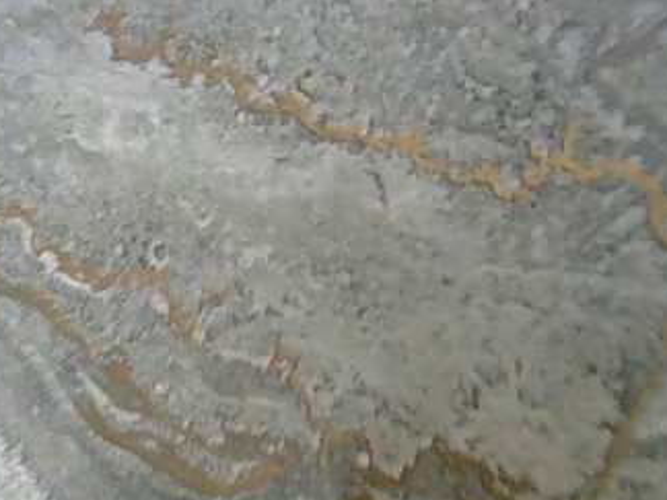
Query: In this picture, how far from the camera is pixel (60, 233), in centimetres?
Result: 11.0
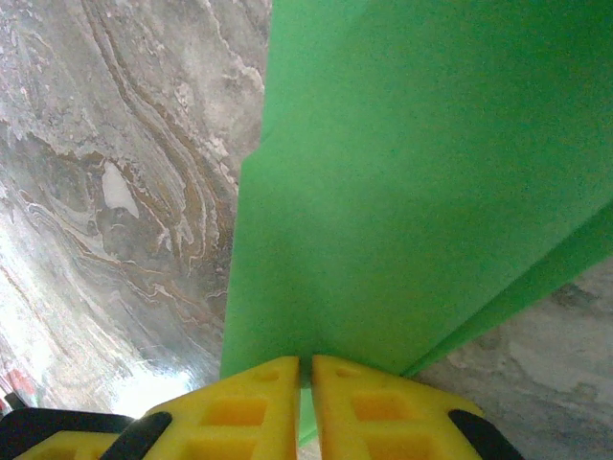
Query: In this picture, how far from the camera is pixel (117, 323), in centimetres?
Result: 16.6
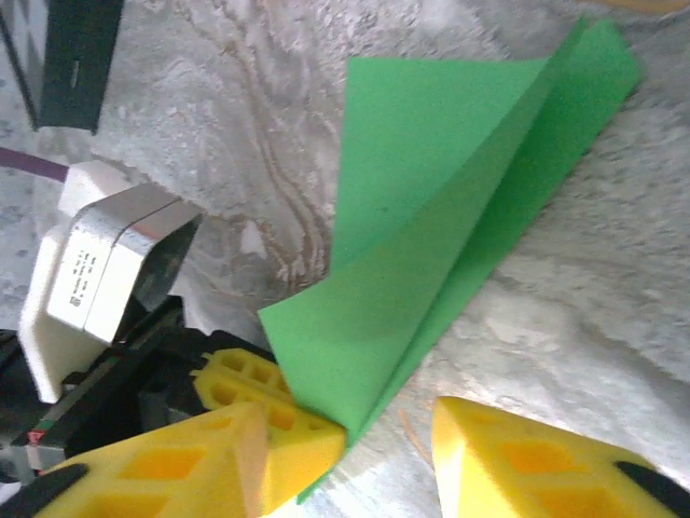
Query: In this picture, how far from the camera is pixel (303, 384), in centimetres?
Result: 15.2
